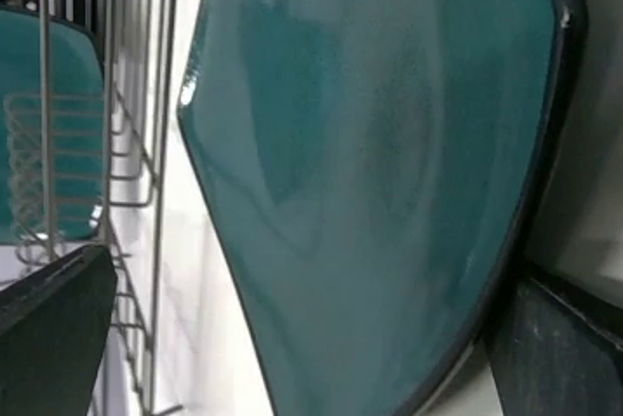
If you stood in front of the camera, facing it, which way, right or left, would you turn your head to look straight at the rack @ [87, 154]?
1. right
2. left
1. right
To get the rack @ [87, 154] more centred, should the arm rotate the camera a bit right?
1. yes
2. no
2. no
